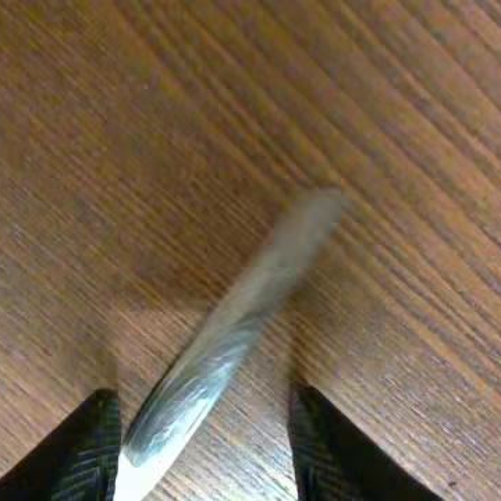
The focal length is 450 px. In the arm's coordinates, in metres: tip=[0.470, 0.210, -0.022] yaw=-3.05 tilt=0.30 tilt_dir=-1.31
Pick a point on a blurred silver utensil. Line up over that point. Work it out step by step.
Blurred silver utensil: at (249, 298)
Going straight down, the gripper lands at: (204, 411)
Offset right in the picture ~ 0.009 m
Offset up in the picture ~ 0.027 m
Picture right, in the arm's axes = (cos(yaw), sin(yaw)) = (cos(-3.05), sin(-3.05)) = (-0.996, -0.091)
Picture up, in the arm's axes = (-sin(yaw), cos(yaw)) = (0.091, -0.996)
Move = offset right * picture right + offset up * picture up = 0.009 * (-0.996, -0.091) + 0.027 * (0.091, -0.996) = (-0.007, -0.028) m
Target = tip + move = (0.470, 0.210) + (-0.007, -0.028) = (0.463, 0.182) m
Distance to move = sqrt((-0.007)**2 + (-0.028)**2) = 0.029 m
Lined up before moving (within 0.02 m)? 0.029 >= 0.02, so no
